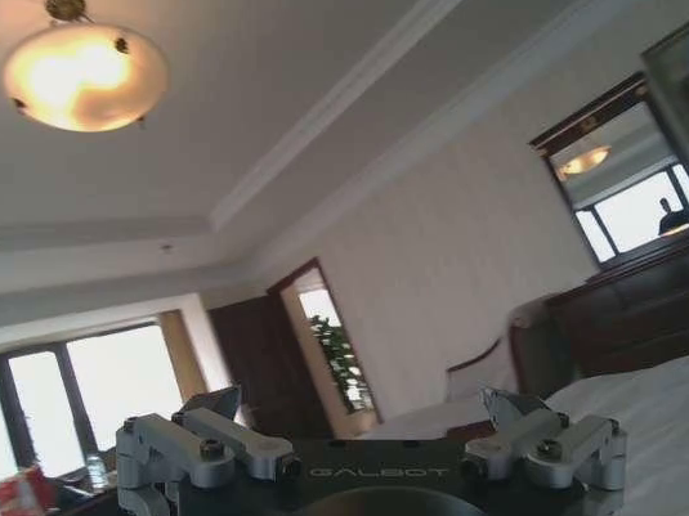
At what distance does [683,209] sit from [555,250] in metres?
0.773

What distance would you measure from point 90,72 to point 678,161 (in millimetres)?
3041

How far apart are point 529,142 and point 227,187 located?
2.214m

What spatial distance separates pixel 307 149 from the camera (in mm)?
3569

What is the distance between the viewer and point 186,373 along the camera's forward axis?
200.39 inches

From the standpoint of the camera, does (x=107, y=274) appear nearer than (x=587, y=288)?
No

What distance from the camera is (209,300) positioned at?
198.27 inches

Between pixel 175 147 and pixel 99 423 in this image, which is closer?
pixel 175 147

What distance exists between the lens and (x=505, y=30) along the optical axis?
316.3cm

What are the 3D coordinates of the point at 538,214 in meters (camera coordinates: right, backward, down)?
(1.347, -3.519, -0.301)

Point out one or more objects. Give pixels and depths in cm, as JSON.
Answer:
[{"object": "ceiling lamp", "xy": [84, 64], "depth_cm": 174.1}]

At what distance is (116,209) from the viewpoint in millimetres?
3536

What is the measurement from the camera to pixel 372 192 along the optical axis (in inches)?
175.33

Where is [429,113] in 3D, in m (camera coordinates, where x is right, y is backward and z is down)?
(0.632, -3.809, -1.073)

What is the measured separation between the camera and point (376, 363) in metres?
4.614

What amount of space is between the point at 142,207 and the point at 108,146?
88.2cm

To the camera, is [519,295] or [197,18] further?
[519,295]

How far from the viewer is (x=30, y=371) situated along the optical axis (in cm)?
451.0
